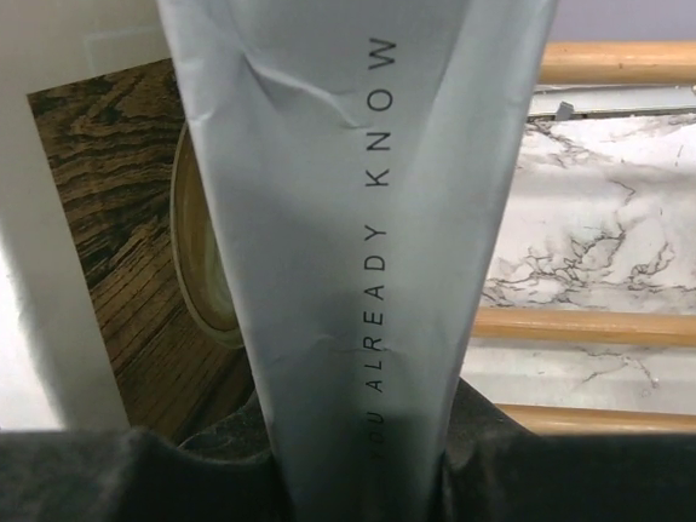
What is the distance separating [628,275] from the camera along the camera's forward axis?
0.904ft

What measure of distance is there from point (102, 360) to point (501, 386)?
224 mm

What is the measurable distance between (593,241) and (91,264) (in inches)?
10.52

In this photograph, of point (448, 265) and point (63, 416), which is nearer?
point (448, 265)

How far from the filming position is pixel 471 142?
50 mm

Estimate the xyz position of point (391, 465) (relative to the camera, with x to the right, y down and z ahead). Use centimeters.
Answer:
(0.6, 2.8, 7.0)

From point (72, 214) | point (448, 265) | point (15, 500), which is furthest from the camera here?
point (72, 214)

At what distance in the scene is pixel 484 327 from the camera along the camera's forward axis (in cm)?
24.3

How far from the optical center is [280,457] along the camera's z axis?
0.207ft

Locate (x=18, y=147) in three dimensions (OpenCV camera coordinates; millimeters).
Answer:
(-42, -15, 72)

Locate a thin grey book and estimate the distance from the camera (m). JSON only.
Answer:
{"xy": [357, 198], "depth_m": 0.055}

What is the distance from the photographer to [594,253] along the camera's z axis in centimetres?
28.3

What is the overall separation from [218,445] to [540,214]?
0.264 metres

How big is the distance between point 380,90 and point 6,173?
5.2 cm

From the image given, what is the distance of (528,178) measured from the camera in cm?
30.4

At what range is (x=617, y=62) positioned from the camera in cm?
17.9

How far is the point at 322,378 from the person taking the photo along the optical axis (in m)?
0.066

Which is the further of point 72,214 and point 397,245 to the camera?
point 72,214
